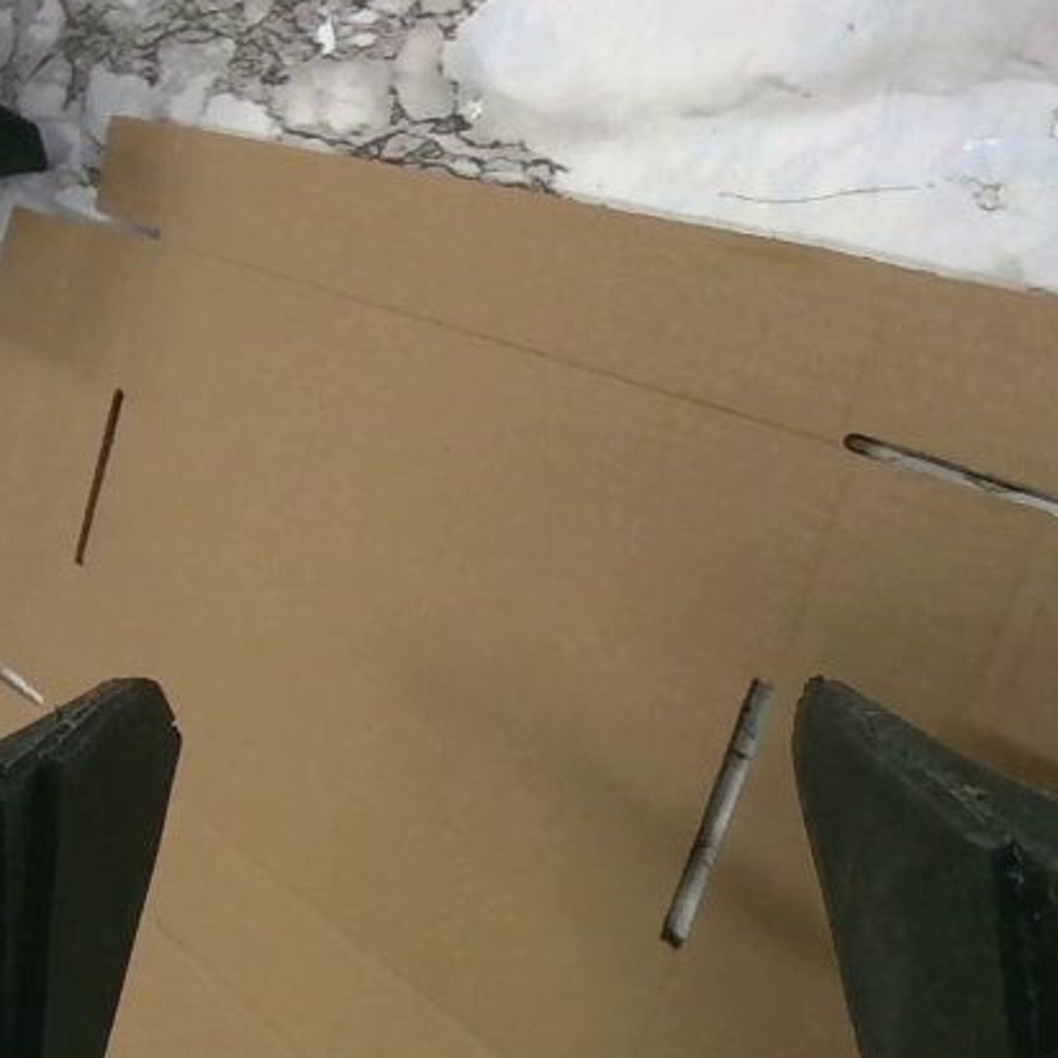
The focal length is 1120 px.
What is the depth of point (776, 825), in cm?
18.6
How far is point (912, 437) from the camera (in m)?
0.178
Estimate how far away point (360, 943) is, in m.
0.236
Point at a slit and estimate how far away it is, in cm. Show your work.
Pixel: (748, 722)
Edge pixels: (671, 946), (764, 682)
Span in the image = sqrt((764 - 671)^2 + (946 - 682)^2) = 280 px
Real span: about 5.0 cm
Depth = focal length * real span / span in the image = 1120 * 5.0 / 280 = 20.0 cm
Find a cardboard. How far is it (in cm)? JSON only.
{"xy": [453, 522], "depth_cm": 23.2}
